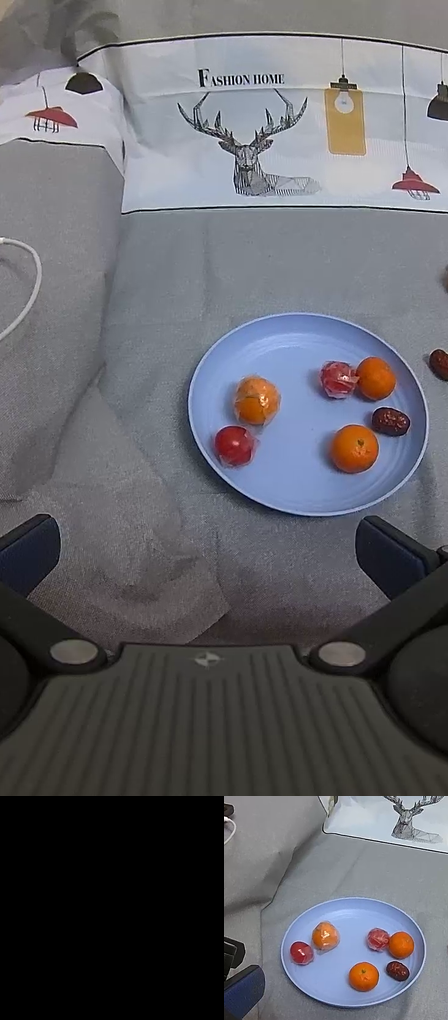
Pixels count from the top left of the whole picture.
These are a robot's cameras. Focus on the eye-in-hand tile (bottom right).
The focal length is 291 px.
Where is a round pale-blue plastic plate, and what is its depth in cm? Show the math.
Location: (299, 978)
Opposite edges: (280, 952), (425, 952)
Apparent size = 425 - 280 = 145 px
Actual size ≈ 19.9 cm
Distance from the camera = focal length × actual size / apparent size = 291 × 19.9 / 145 = 39.9 cm
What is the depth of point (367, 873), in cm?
57.1
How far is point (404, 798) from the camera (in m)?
0.722
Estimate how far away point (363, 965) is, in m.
0.361
